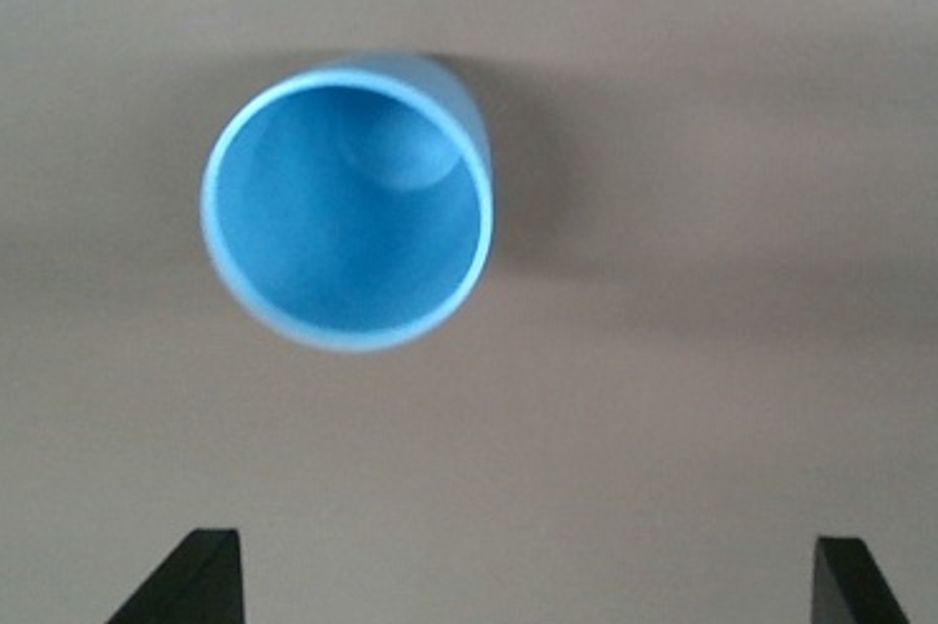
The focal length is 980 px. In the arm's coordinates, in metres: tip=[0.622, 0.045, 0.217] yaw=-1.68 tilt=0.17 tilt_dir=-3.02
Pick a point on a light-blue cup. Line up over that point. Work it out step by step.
Light-blue cup: at (350, 183)
Spot straight below the gripper: (542, 196)
Gap right in the image ≈ -0.070 m
Gap up in the image ≈ 0.009 m
Image right, in the arm's axes = (cos(yaw), sin(yaw)) = (cos(-1.68), sin(-1.68)) = (-0.109, -0.994)
Image up, in the arm's axes = (-sin(yaw), cos(yaw)) = (0.994, -0.109)
Move = gap right · image right + gap up · image up = -0.070 · (-0.109, -0.994) + 0.009 · (0.994, -0.109) = (0.017, 0.069) m
Goal = tip + move = (0.622, 0.045) + (0.017, 0.069) = (0.639, 0.114) m
Length of the move = √(0.017² + 0.069²) = 0.071 m
Lined up before moving (within 0.02 m)? 0.071 ≥ 0.02, so no
